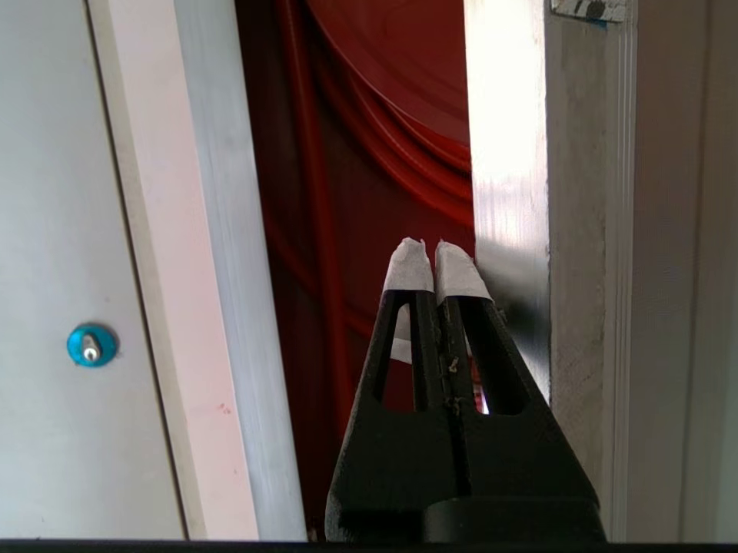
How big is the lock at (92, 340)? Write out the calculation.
Real size ≈ 4.8 cm
Edges: (92, 323), (92, 367)
Size in pixels = 367 - 323 = 44 px
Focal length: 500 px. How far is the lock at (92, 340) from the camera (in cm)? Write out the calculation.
Depth = focal length × real size / size in pixels = 500 × 4.8 / 44 = 54.5 cm
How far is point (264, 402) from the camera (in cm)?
35.7
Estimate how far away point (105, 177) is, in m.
0.526
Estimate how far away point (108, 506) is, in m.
0.571
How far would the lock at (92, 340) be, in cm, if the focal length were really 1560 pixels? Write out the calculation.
Depth = focal length × real size / size in pixels = 1560 × 4.8 / 44 = 170.2 cm
